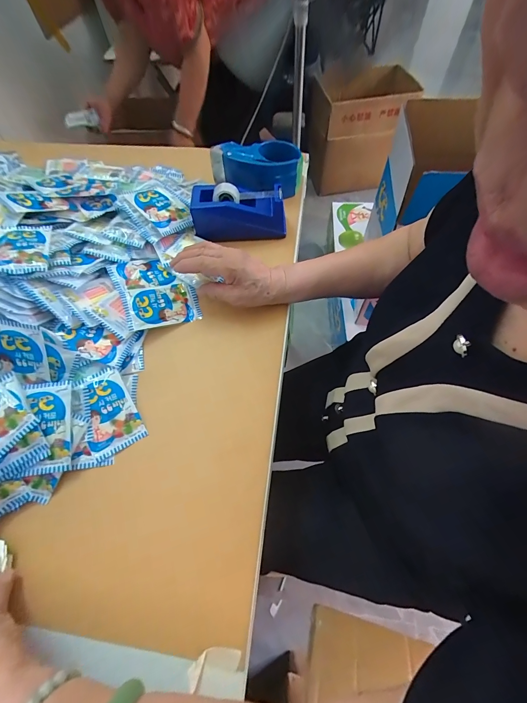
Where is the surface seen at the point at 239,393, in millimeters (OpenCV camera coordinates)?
(-33, 60, 426)

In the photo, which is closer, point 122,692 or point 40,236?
point 122,692

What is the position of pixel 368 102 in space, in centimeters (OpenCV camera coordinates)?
(42.0, -99.3, 120.2)

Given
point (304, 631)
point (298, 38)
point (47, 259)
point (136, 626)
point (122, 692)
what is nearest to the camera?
point (122, 692)

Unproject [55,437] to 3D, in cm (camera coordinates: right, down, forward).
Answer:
(-23.8, 9.9, 34.6)

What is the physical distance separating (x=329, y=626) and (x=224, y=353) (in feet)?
1.329

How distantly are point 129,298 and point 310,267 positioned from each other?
26.4 centimetres

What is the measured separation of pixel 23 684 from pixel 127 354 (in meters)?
0.306

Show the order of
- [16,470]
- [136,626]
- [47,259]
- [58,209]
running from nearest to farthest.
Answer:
[136,626] < [16,470] < [47,259] < [58,209]

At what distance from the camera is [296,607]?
801 mm

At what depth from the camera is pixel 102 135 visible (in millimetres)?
1029

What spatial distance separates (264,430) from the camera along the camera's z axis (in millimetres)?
408

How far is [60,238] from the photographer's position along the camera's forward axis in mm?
433

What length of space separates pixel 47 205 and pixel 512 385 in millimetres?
602

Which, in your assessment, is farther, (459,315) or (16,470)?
(16,470)

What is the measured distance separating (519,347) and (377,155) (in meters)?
1.447

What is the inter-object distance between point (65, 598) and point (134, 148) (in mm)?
788

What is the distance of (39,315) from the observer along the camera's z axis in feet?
1.278

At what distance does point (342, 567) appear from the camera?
1.405 feet

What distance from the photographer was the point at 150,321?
42.8 cm

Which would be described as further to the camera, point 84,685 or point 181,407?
point 181,407

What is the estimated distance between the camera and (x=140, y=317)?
425 millimetres

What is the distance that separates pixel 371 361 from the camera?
0.329 meters
